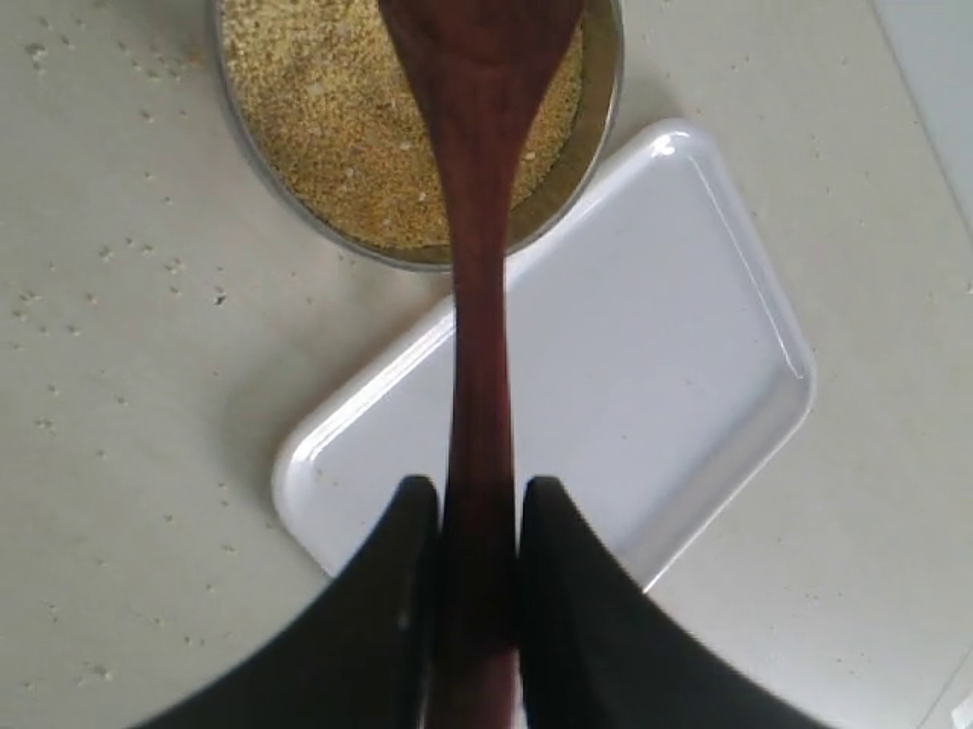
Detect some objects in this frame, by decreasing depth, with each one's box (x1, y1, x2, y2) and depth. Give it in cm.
1. white plastic tray: [274, 122, 815, 586]; 38.3 cm
2. metal bowl: [210, 0, 623, 272]; 26.6 cm
3. golden grain: [223, 0, 582, 248]; 24.3 cm

